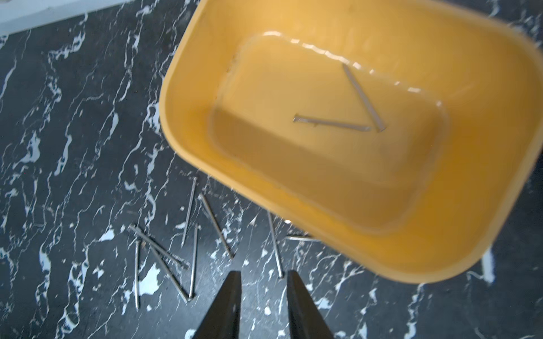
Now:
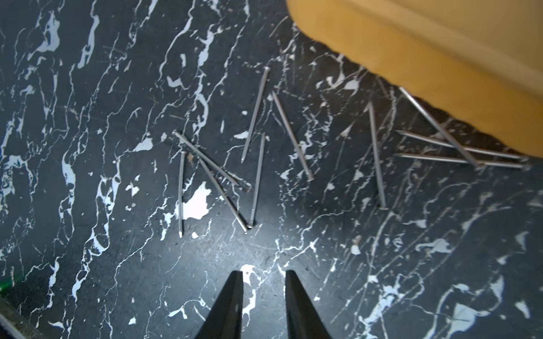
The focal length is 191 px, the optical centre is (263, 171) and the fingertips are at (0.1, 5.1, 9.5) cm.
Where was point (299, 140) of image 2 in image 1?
[222, 228]
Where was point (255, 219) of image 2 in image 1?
[193, 291]
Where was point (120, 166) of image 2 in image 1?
[88, 253]
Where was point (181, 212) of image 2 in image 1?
[137, 289]
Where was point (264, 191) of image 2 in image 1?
[199, 269]
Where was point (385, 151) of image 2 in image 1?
[280, 234]
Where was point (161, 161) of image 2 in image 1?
[121, 248]
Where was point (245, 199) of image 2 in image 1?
[186, 275]
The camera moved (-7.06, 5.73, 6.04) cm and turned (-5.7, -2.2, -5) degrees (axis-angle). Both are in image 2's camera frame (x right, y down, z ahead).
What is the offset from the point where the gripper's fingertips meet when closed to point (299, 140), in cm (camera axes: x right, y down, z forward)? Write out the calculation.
Same point in image 1: (222, 228)
Lens distortion: small
Without the rotation = (222, 228) rotated by (5.7, 2.2, 5) degrees = (227, 204)
Disparity in x = 227 - 299 = -72 px
Pixels from centre = 227 - 263 = -36 px
Depth = (focal length * move right - pixels from centre * move ahead) / disparity = (191 * (-7.06) - (-36) * 6.04) / (-72) = (-1348.46 - (-217.44)) / (-72) = -1131.02 / (-72) = 15.7 cm
Right of the camera ~ 3.0 cm
Down from the camera ~ -2.4 cm
Offset = (right, down, depth) - fingertips = (3.0, -2.4, 15.7) - (0.1, 5.1, 9.5) = (2.9, -7.5, 6.2) cm
Would the fingertips close on that exact spot? no
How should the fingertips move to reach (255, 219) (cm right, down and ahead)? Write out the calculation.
Same point in image 1: (193, 291)
Lens distortion: small
Without the rotation = (193, 291) rotated by (5.7, 2.2, 5) degrees = (196, 259)
Disparity in x = 196 - 255 = -59 px
Pixels from centre = 196 - 263 = -67 px
Depth = (focal length * move right - pixels from centre * move ahead) / disparity = (191 * (-7.06) - (-67) * 6.04) / (-59) = (-1348.46 - (-404.68)) / (-59) = -943.78 / (-59) = 16.0 cm
Right of the camera ~ -0.7 cm
Down from the camera ~ 3.8 cm
Offset = (right, down, depth) - fingertips = (-0.7, 3.8, 16.0) - (0.1, 5.1, 9.5) = (-0.8, -1.3, 6.5) cm
Would the fingertips close on that exact spot? no
